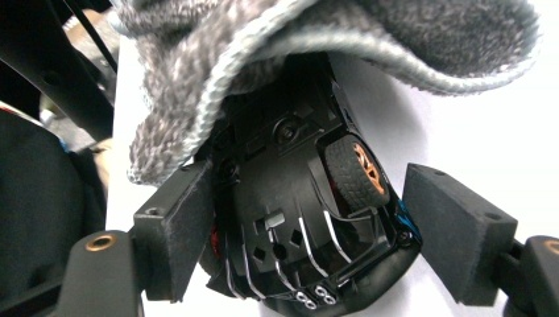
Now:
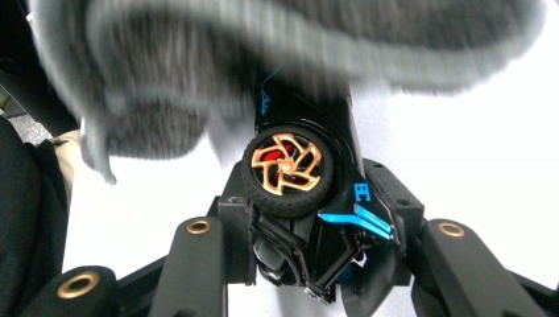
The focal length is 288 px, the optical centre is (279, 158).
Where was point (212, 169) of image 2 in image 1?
hidden
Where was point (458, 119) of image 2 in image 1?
[520, 121]
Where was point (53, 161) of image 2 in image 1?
[93, 170]
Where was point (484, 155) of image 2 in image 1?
[557, 165]
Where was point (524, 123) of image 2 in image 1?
out of view
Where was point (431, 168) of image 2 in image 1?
[488, 182]
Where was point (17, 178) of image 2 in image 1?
[62, 190]
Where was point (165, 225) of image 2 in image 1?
hidden
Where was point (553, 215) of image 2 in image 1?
out of view
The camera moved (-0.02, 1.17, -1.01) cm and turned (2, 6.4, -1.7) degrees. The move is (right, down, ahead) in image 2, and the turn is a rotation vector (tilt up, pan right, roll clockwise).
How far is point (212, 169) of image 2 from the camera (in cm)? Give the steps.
In image 1: hidden, so can't triangulate
Depth ~ 14.7 cm
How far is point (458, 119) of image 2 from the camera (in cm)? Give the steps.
In image 1: (520, 121)
Lens distortion: small
Without the rotation = (520, 121) rotated by (-2, -6.4, 1.7) degrees = (470, 140)
Disparity in y = 140 - 119 = 21 px
Pixels from centre = 140 - 158 = -18 px
Depth = (focal length * move down - pixels from centre * move ahead) / disparity = (288 * 1.17 - (-18) * (-1.01)) / 21 = (336.96 - 18.18) / 21 = 318.78 / 21 = 15.2 cm
